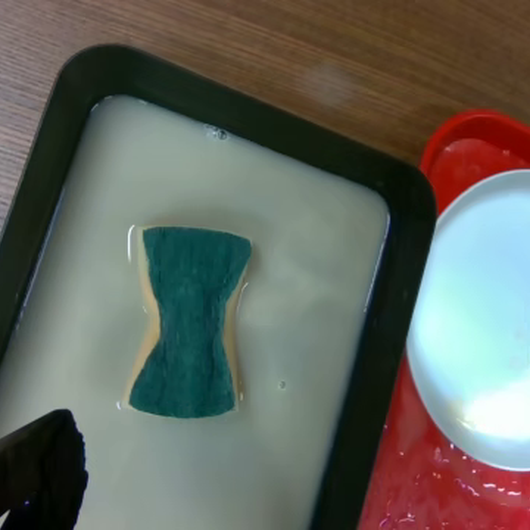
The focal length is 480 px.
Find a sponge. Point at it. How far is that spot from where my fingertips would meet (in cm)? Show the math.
Where the fingertips would meet: pixel (317, 435), depth ≈ 9.5 cm
Sponge: pixel (192, 258), depth ≈ 22.0 cm
Ahead = object depth − fingertip depth = 22.0 − 9.5 = 12.5 cm
Right of the fingertips ≈ -5.9 cm
Down from the fingertips ≈ -3.7 cm
Total distance = √(ahead² + right² + down²) = √(12.5² + (-5.9)² + (-3.7)²) = 14.3 cm
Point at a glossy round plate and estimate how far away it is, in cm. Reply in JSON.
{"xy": [524, 346], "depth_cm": 31.6}
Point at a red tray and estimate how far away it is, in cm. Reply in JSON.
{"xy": [436, 490], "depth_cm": 29.4}
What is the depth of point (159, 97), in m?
0.236
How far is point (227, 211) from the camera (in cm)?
25.4
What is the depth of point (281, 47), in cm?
27.0
